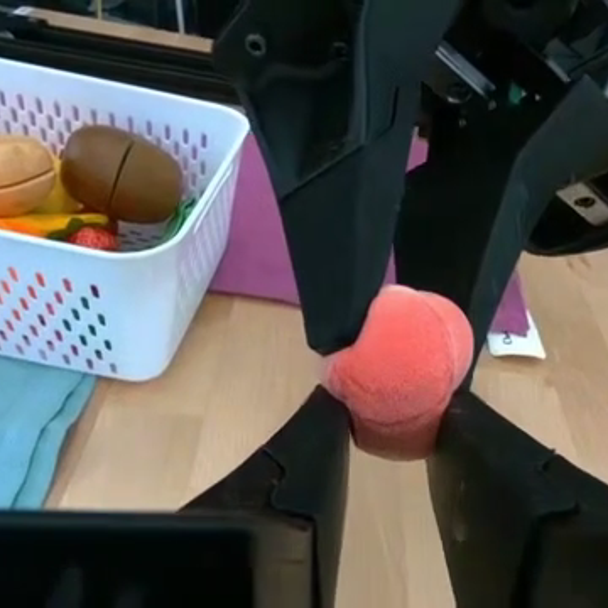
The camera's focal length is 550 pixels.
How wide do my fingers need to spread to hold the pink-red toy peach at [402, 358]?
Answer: Looks like 1.9 cm.
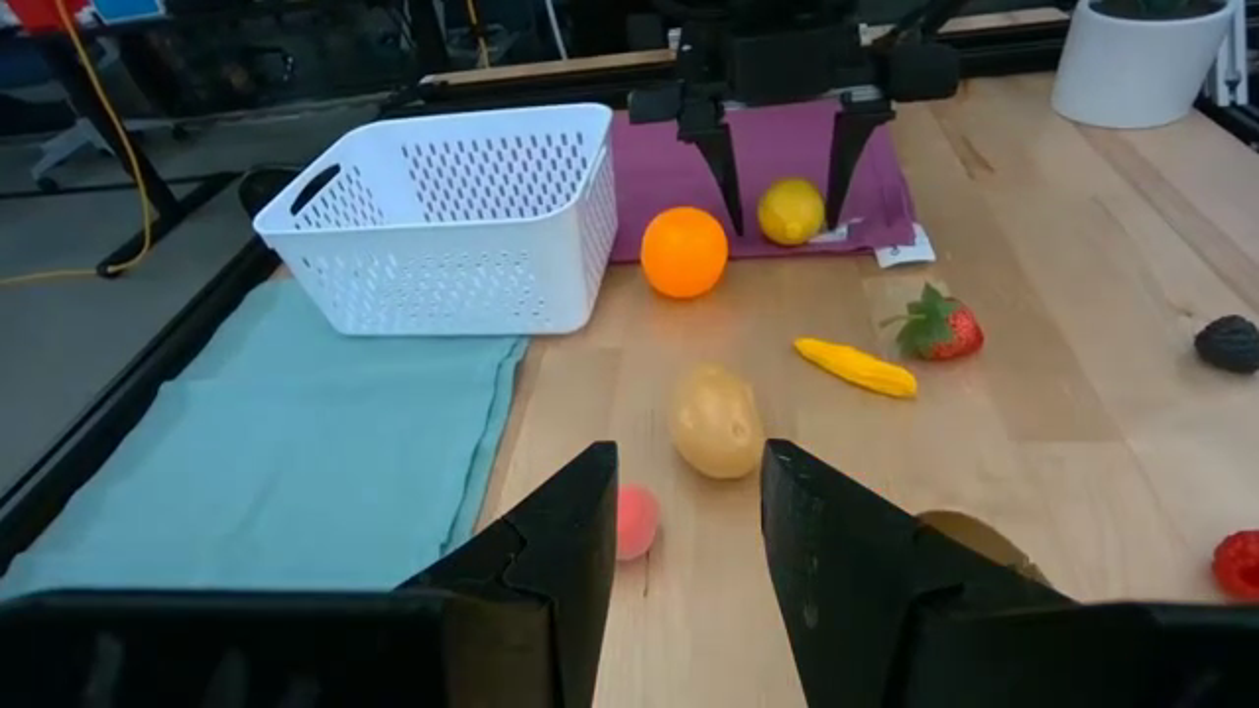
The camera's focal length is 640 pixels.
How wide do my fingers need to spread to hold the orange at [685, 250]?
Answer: Looks like 5.2 cm.
